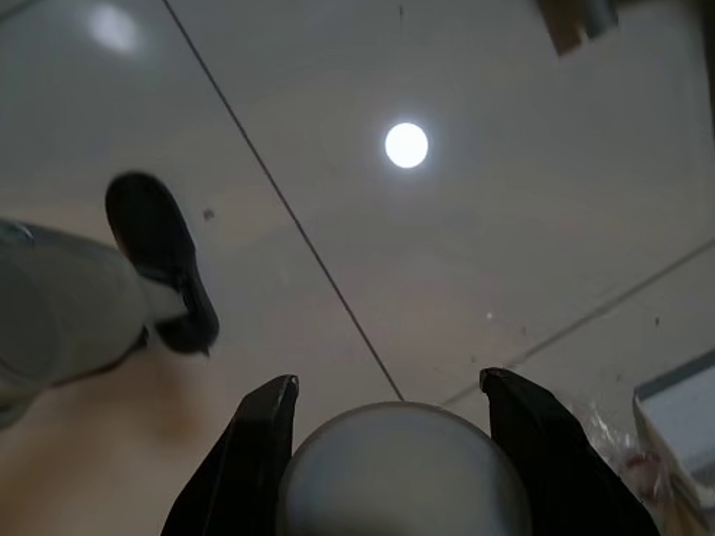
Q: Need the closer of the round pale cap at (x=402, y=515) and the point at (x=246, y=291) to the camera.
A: The round pale cap at (x=402, y=515) is closest.
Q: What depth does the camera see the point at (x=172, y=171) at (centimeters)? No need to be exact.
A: Its depth is about 58 centimeters.
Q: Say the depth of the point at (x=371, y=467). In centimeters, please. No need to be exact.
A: It's 8 centimeters away.
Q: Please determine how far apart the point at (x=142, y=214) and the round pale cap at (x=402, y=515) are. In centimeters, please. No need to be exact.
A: roughly 53 centimeters
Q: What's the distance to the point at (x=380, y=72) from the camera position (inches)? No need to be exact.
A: Depth: 23 inches.
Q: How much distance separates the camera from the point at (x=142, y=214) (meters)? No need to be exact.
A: Roughly 0.55 meters.
